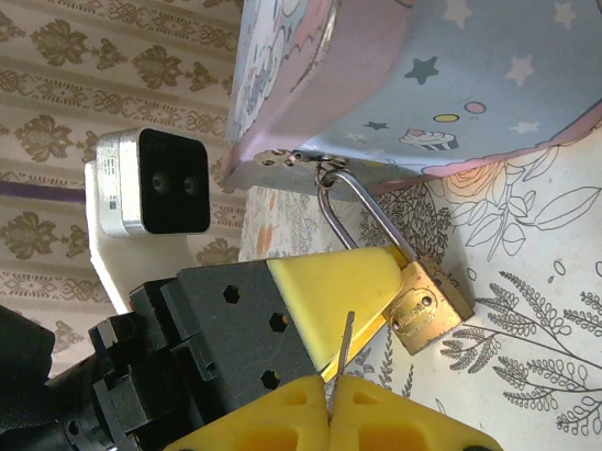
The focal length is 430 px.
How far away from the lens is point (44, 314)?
0.63 meters

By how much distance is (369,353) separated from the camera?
202mm

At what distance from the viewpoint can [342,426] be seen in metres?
0.07

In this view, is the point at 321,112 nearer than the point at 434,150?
Yes

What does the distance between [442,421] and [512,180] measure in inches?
3.44

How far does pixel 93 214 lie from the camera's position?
175 mm

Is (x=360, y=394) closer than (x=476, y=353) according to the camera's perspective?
Yes

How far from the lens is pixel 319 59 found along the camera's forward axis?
0.279ft

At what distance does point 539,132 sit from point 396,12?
0.06 meters

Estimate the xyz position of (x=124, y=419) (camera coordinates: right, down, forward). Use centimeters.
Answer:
(-5.5, 6.1, 13.5)

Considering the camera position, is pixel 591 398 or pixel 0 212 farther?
pixel 0 212

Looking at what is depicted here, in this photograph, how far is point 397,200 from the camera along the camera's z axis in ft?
0.65

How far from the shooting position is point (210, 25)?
70.9 cm

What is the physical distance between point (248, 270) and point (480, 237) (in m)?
0.08

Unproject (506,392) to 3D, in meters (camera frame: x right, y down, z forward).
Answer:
(0.059, 0.048, 0.118)

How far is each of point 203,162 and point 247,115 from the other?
0.04 meters

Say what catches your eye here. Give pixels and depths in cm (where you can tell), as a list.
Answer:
- blue tin box (486, 72): 9.1 cm
- thin key (344, 341)
- little gold padlock (428, 303): 13.8 cm

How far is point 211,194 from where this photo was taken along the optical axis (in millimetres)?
701
